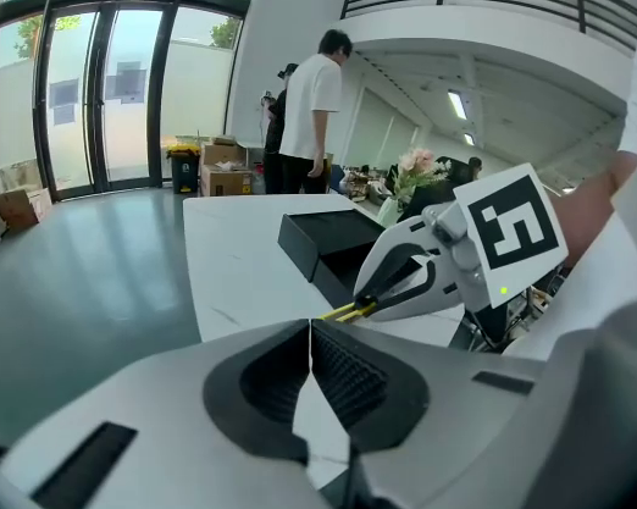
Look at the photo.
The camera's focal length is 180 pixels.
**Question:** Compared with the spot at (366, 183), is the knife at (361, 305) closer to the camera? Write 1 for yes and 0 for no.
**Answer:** 1

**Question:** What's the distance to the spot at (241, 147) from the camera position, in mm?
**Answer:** 1927

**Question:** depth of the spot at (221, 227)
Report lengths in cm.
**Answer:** 43.6

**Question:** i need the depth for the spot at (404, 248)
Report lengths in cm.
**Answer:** 18.9

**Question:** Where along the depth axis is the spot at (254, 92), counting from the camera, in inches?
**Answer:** 71.2

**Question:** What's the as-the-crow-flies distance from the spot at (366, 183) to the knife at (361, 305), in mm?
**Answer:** 4972

